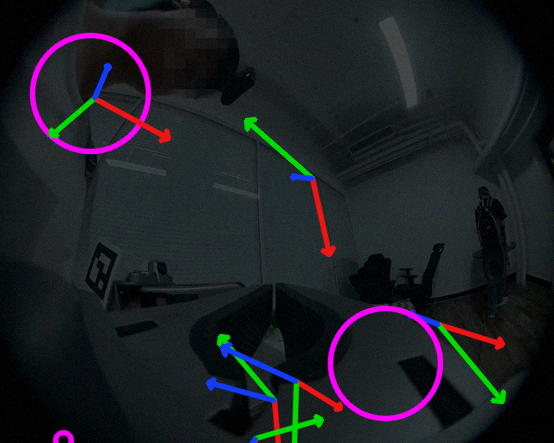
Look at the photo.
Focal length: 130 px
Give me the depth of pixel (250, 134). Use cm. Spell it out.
One hundred twenty-three centimetres
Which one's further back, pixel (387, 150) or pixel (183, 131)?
Pixel (387, 150)
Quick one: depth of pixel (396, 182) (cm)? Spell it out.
Two hundred nine centimetres
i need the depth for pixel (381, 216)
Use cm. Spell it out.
Two hundred twenty-six centimetres
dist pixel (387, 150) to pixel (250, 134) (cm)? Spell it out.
Two hundred forty-five centimetres
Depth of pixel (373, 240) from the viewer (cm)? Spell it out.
Two hundred thirty-one centimetres
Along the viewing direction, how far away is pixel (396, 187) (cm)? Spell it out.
Two hundred nine centimetres
